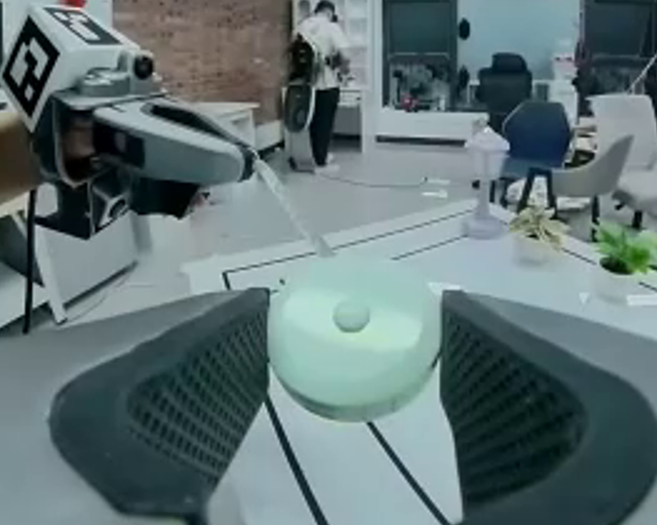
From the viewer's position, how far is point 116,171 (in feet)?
0.84

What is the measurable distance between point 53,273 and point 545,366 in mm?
1952

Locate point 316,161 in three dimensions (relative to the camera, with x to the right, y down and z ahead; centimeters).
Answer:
(-13.2, -98.7, 368.3)

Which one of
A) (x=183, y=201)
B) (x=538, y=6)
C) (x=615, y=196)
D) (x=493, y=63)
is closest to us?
(x=183, y=201)

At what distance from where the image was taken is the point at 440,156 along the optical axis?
3.99 metres

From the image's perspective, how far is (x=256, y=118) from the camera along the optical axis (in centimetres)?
393.5

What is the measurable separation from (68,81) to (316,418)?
1.143ft

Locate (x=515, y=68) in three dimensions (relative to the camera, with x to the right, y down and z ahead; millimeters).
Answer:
(1596, -1516, 2626)

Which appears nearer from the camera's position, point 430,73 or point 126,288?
point 126,288

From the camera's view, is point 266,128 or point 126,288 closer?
point 126,288

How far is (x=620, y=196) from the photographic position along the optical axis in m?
1.71

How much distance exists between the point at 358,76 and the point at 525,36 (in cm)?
212.1

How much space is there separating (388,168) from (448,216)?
3.12 m

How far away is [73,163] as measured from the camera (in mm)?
223

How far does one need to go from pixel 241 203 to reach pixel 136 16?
1.68 meters

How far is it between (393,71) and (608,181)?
3.51 metres

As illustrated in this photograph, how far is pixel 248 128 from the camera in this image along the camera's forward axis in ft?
9.57

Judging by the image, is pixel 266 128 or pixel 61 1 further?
pixel 266 128

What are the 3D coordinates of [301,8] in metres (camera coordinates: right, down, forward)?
(-0.393, -3.055, 3.897)

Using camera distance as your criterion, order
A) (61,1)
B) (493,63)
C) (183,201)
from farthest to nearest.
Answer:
(493,63), (61,1), (183,201)

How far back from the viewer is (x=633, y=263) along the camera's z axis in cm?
41.9

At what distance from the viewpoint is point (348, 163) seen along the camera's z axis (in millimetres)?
3919

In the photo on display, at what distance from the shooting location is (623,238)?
42.6cm
